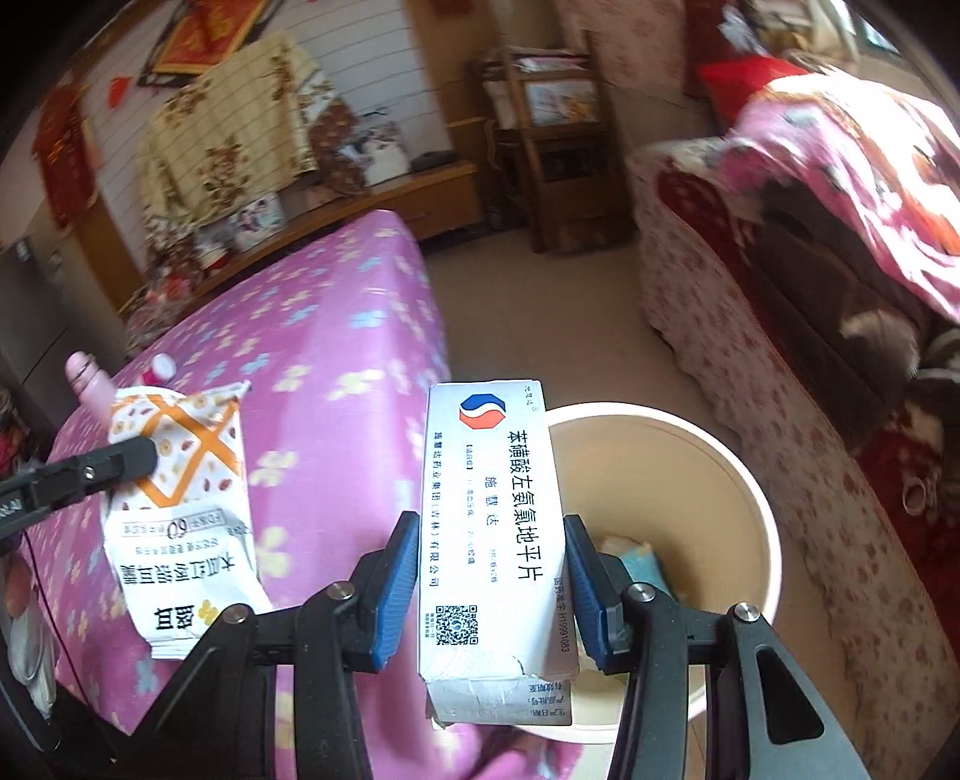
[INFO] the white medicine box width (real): 4.3 cm
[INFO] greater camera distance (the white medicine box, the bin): The bin
